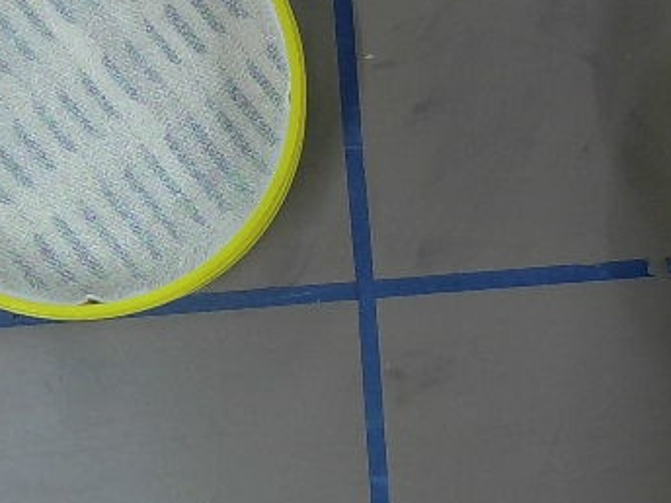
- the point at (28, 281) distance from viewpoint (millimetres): 449
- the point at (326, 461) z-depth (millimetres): 489
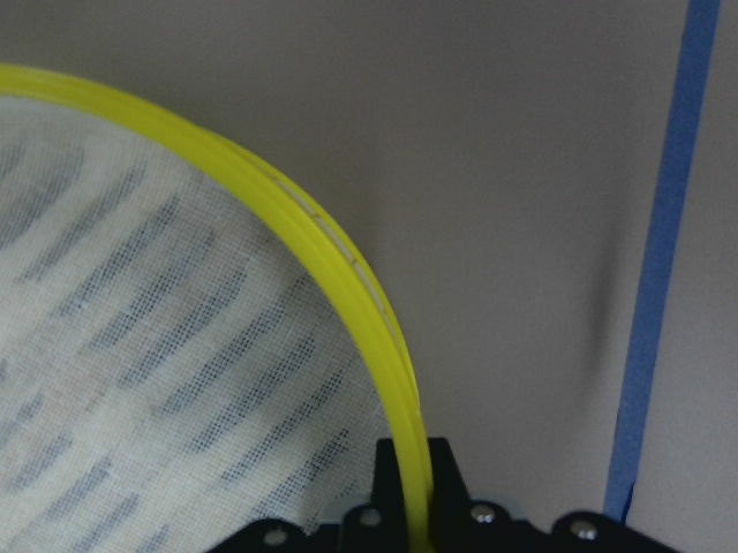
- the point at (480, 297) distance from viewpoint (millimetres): 179
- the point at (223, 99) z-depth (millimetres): 174
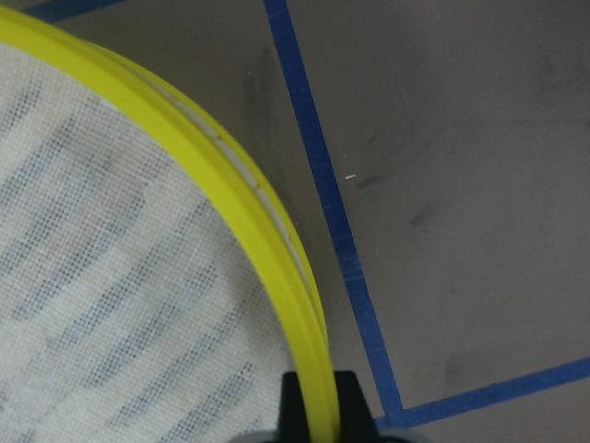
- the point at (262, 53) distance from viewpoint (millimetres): 257
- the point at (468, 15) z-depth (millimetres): 256
